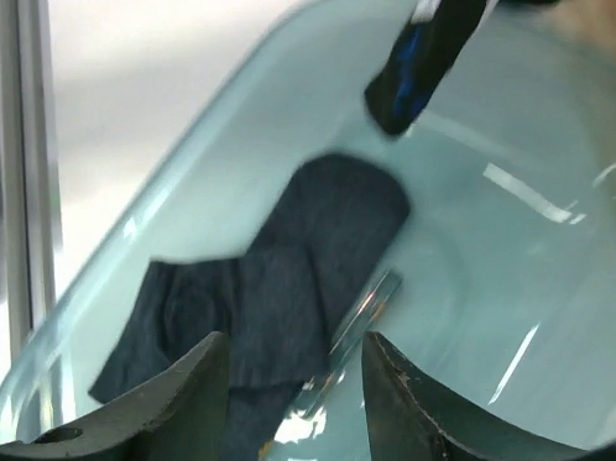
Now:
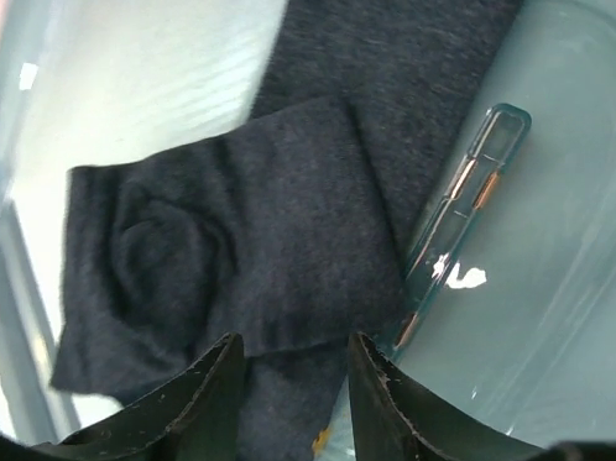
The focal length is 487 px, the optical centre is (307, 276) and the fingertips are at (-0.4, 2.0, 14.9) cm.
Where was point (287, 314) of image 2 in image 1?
[259, 364]
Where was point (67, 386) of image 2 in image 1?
[106, 393]
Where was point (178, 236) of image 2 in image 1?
[203, 308]
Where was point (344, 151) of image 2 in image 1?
[304, 278]
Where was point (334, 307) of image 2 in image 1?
[288, 363]
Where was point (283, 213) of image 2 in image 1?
[265, 306]
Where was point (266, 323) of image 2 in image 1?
[246, 368]
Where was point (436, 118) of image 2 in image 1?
[356, 269]
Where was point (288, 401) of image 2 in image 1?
[248, 421]
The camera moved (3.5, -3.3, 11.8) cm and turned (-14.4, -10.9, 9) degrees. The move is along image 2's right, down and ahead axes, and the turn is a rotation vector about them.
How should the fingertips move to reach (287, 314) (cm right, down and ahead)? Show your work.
Same point in image 1: (259, 364)
Lens distortion: small
With the camera's turn undone = (259, 364) rotated by (14.4, 10.9, -9) degrees = (357, 240)
Disparity in y = 240 - 314 = -74 px
Pixels from centre = 240 - 276 = -36 px
Depth = (focal length * move down - pixels from centre * move ahead) / disparity = (487 * (-3.3) - (-36) * 11.8) / (-74) = (-1607.1 - (-424.8)) / (-74) = -1182.3 / (-74) = 16.0 cm
Right of the camera = (x - centre x) * depth / focal length = (287 - 307) * 16.0 / 487 = -0.7 cm
Down from the camera = (y - centre y) * depth / focal length = (314 - 276) * 16.0 / 487 = 1.2 cm
Offset = (right, down, depth) - fingertips = (-0.7, 1.2, 16.0) - (-0.4, 2.0, 14.9) = (-0.3, -0.8, 1.1) cm
If I closed now, would that point be between the fingertips? maybe
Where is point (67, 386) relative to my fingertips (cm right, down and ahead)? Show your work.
Same point in image 1: (106, 393)
Lens distortion: small
With the camera's turn undone = (106, 393) rotated by (14.4, 10.9, -9) degrees = (222, 286)
Disparity in x = 222 - 67 = 155 px
Pixels from centre = 222 - 307 = -85 px
Depth = (focal length * move right - pixels from centre * move ahead) / disparity = (487 * 3.5 - (-85) * 11.8) / 155 = (1704.5 - (-1003)) / 155 = 2707.5 / 155 = 17.5 cm
Right of the camera = (x - centre x) * depth / focal length = (67 - 307) * 17.5 / 487 = -8.6 cm
Down from the camera = (y - centre y) * depth / focal length = (386 - 276) * 17.5 / 487 = 4.0 cm
Offset = (right, down, depth) - fingertips = (-8.6, 4.0, 17.5) - (-0.4, 2.0, 14.9) = (-8.2, 2.0, 2.6) cm
If I closed now, would that point be between the fingertips? no
